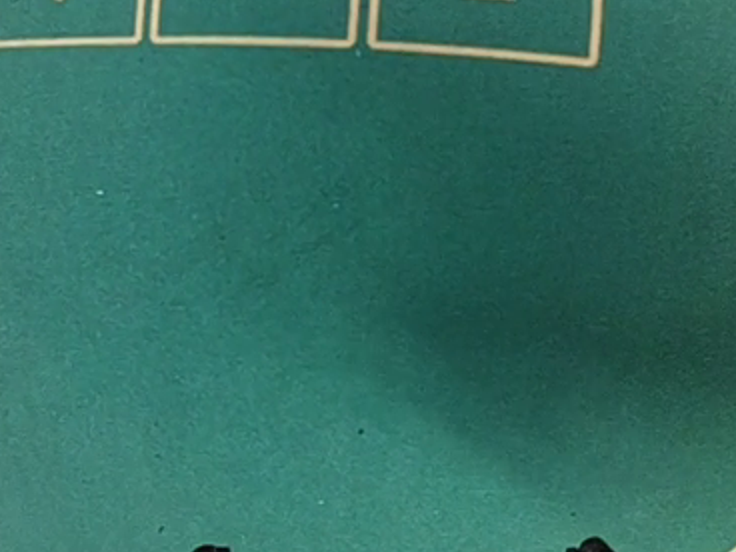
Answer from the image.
**Camera distance of the spot at (161, 335)?
A) 14.4 centimeters
B) 8.4 centimeters**
A

**Next, the distance between the spot at (161, 335) and the spot at (331, 405).
A) 4.0 centimeters
B) 6.4 centimeters
C) 10.1 centimeters**
A

**I'd like the distance from the camera to the spot at (321, 9).
A) 8.3 centimeters
B) 12.2 centimeters
C) 17.9 centimeters**
B

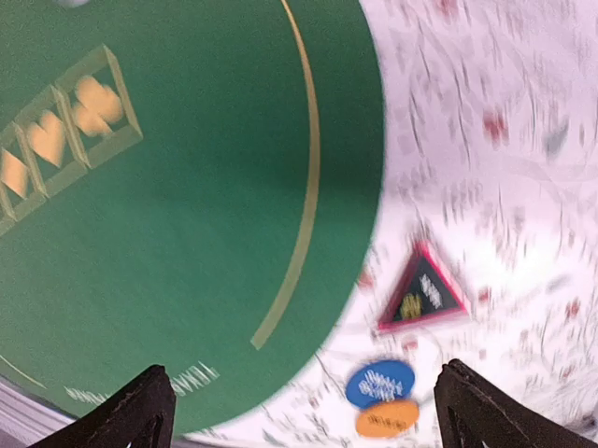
**Camera distance of the spot at (481, 348)?
A) 28.0 centimeters
B) 12.3 centimeters
C) 18.6 centimeters**
C

**Next, the distance between the spot at (148, 219) and the spot at (384, 435).
A) 22.8 centimeters
B) 32.5 centimeters**
A

**I'd like the distance from the camera to the spot at (384, 435).
A) 13.9 centimeters
B) 20.4 centimeters
C) 9.5 centimeters**
B

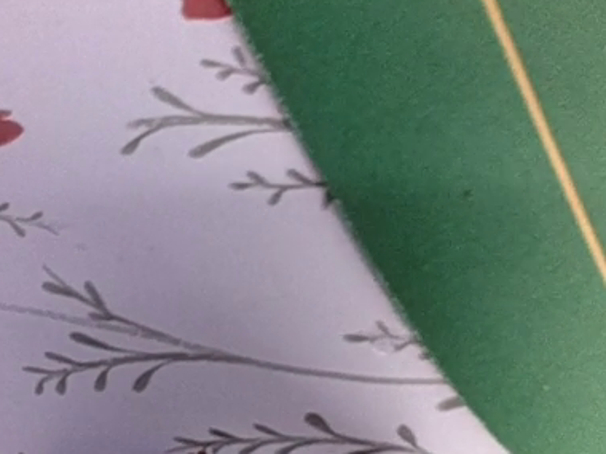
**Camera distance of the spot at (418, 384)?
A) 1.0 centimeters
B) 4.4 centimeters
C) 2.1 centimeters
D) 9.5 centimeters**
D

**Next, the distance between the spot at (587, 359) and the spot at (418, 384).
A) 25.7 centimeters
B) 3.6 centimeters
C) 13.4 centimeters
D) 7.0 centimeters**
B

**I'd like the distance from the camera to the spot at (98, 319).
A) 3.2 centimeters
B) 5.1 centimeters
C) 8.2 centimeters
D) 13.1 centimeters**
C

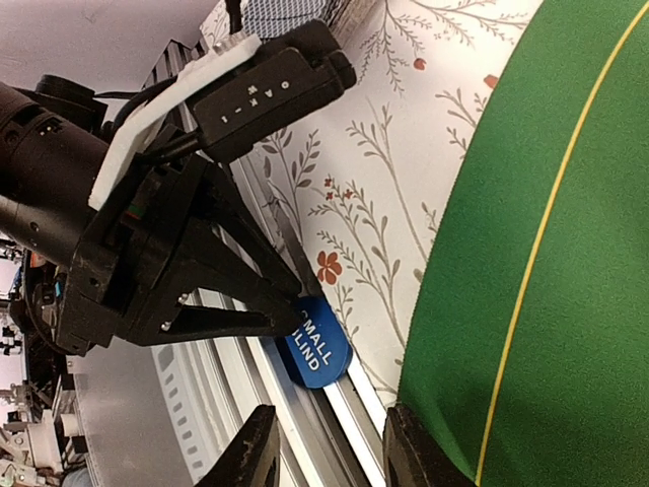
**Camera distance of the spot at (171, 454)?
A) 47.3 centimeters
B) 21.7 centimeters**
B

**Next, the distance between the spot at (387, 143) and the spot at (552, 182).
A) 7.0 centimeters
B) 3.2 centimeters**
A

**I'd like the distance from the camera to the spot at (170, 207).
A) 5.4 centimeters
B) 7.9 centimeters
C) 3.7 centimeters
D) 11.5 centimeters**
D

